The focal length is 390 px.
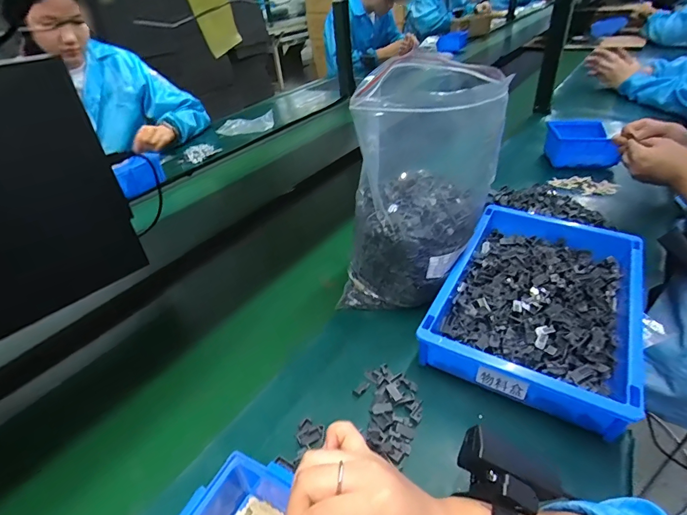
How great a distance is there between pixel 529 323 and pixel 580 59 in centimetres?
132.9

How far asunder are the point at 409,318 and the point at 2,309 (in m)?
0.570

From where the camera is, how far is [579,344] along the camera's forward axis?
1.441 ft

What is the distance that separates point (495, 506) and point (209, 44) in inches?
42.94

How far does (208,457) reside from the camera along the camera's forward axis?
39.9 cm

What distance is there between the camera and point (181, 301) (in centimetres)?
66.9

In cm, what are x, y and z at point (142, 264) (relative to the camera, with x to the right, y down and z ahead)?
(-33.5, 1.1, 65.0)

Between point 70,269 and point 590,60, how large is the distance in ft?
5.033

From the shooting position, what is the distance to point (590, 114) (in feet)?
4.172

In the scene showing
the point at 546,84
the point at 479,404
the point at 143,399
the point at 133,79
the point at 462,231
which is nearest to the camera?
the point at 479,404

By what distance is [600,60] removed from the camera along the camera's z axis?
121.8cm

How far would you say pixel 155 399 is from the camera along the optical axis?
1.960 feet

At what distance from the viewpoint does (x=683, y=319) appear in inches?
24.63

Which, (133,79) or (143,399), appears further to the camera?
(133,79)

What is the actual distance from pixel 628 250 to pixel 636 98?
88.1 centimetres

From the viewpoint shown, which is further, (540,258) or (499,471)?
(540,258)

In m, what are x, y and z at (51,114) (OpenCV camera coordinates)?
(-0.435, -0.213, 0.583)

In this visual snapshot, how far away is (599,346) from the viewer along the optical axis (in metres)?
0.434

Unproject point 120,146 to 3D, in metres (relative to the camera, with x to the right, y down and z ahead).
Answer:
(-0.774, -0.386, 1.357)

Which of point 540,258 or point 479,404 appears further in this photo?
point 540,258

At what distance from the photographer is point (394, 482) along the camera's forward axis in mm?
246

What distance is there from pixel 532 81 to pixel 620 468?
109.2 cm

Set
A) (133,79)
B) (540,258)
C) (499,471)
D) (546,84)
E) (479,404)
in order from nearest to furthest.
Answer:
(499,471), (479,404), (540,258), (546,84), (133,79)
